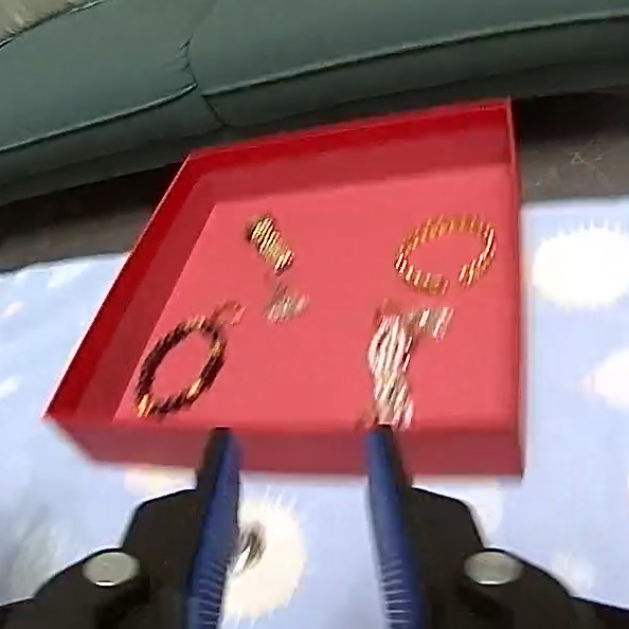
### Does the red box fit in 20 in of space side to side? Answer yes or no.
Yes.

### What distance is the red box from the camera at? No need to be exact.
About 18 in.

